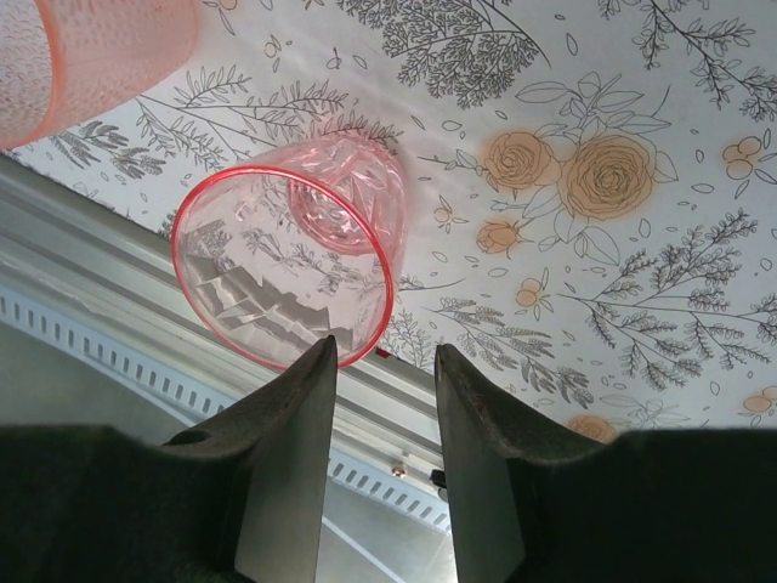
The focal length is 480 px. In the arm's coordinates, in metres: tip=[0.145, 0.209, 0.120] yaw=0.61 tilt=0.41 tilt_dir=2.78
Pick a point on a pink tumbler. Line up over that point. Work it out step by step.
Pink tumbler: at (77, 57)
Where the gripper would land: (440, 220)
Gap right in the image ≈ -0.099 m
Gap up in the image ≈ 0.080 m
Image right, in the arm's axes = (cos(yaw), sin(yaw)) = (cos(0.61), sin(0.61)) = (0.820, 0.573)
Image up, in the arm's axes = (-sin(yaw), cos(yaw)) = (-0.573, 0.820)
Move = gap right · image right + gap up · image up = -0.099 · (0.820, 0.573) + 0.080 · (-0.573, 0.820) = (-0.127, 0.009) m
Goal = tip + move = (0.145, 0.209) + (-0.127, 0.009) = (0.018, 0.218) m
Length of the move = √((-0.127)² + 0.009²) = 0.127 m
Lined up before the move (within 0.02 m)? 0.127 ≥ 0.02, so no
